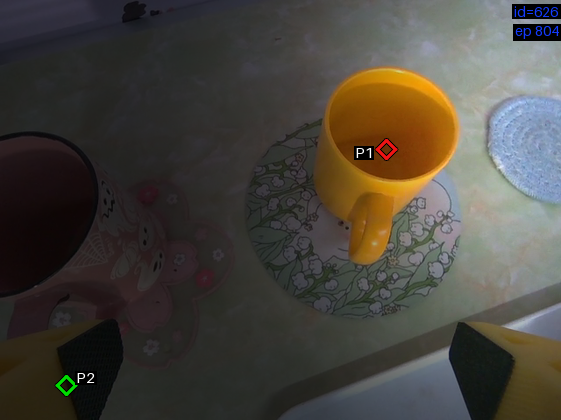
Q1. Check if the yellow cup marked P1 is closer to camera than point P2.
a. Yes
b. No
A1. b.

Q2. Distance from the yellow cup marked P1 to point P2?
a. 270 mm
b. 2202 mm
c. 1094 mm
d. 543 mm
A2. a.

